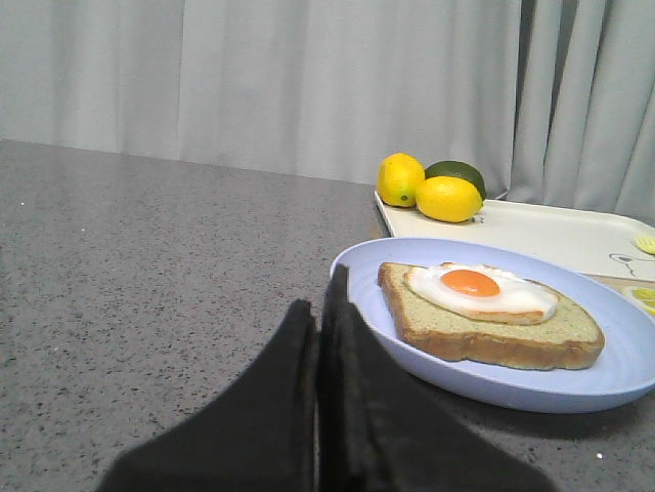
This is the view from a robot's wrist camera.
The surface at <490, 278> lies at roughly thirty-six centimetres from the camera.
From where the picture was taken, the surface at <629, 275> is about fifty-two centimetres away.
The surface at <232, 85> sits seventy-four centimetres from the camera.
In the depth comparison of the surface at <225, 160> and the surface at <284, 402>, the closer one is the surface at <284, 402>.
